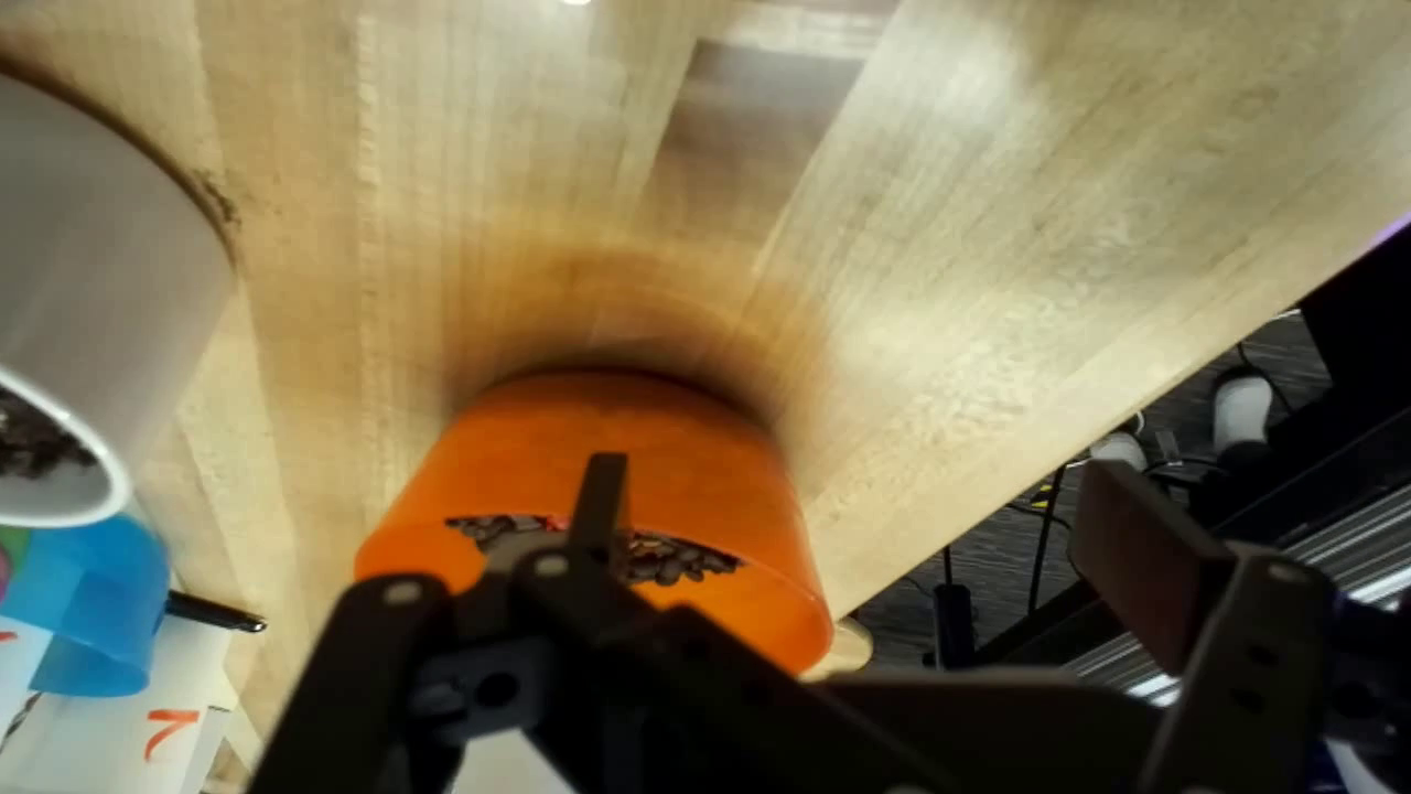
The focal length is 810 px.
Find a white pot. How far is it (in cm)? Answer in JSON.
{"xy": [115, 263], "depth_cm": 14.6}
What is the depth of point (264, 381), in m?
0.219
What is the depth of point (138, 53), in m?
0.142
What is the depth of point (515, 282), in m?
0.177
